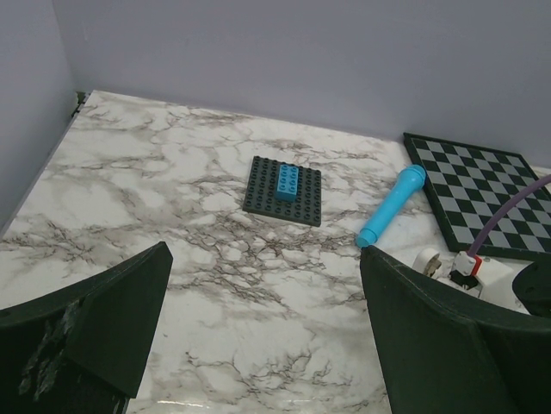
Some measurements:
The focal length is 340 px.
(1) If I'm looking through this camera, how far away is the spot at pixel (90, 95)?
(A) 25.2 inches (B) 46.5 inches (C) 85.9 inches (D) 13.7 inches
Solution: A
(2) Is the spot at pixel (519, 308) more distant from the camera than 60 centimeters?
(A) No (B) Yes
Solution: A
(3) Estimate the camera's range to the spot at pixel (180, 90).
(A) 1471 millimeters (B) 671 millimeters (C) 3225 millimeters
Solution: B
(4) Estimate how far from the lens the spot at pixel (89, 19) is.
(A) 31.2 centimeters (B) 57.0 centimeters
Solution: B
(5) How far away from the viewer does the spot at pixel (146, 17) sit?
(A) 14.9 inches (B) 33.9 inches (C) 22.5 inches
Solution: C
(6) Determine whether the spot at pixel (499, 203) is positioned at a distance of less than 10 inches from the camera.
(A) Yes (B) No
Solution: B
